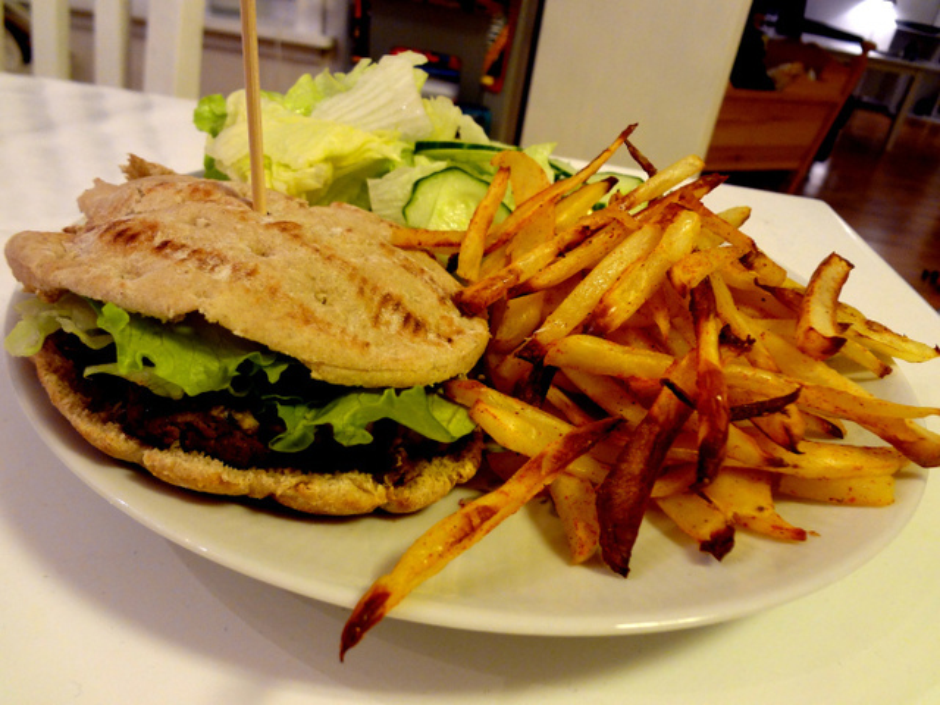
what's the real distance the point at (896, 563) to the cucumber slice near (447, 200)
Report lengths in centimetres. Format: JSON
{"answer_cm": 21.4}
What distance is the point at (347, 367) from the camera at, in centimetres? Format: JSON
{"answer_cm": 20.5}
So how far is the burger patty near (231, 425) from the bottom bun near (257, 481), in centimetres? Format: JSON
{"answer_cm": 1.6}
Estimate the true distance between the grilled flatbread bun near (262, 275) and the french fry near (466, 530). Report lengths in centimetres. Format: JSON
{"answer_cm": 8.0}
